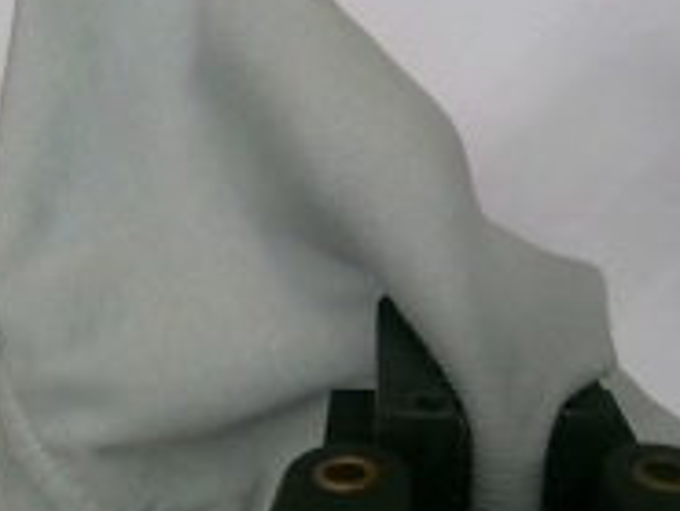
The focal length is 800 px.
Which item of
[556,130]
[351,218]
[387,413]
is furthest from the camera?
[556,130]

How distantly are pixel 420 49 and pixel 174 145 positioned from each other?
11.44 inches

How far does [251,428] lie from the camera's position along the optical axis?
5.91 inches

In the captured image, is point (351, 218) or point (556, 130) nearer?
point (351, 218)

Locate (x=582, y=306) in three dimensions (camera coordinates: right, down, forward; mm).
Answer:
(31, 7, 99)

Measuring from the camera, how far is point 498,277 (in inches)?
3.75

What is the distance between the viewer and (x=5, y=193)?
16.7 centimetres

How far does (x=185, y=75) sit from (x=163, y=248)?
32mm

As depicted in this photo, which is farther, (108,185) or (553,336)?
(108,185)

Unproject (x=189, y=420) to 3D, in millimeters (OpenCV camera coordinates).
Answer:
(-27, 30, 146)

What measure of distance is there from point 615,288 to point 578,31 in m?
0.136

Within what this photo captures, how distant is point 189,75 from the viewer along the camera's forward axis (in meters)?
0.150

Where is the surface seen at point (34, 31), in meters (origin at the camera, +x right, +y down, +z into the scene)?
(-0.062, -0.045, 0.167)

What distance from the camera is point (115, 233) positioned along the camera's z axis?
0.160 meters

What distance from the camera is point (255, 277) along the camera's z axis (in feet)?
0.459

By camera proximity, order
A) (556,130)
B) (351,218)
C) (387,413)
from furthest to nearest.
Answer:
(556,130), (351,218), (387,413)

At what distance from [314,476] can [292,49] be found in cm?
7.8

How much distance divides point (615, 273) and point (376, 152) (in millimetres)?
325

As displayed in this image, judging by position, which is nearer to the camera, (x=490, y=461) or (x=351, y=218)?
(x=490, y=461)

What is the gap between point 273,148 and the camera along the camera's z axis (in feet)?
0.414

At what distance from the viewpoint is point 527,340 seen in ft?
0.299

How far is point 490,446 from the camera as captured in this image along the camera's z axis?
0.084 meters

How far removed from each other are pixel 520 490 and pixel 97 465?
0.349 feet
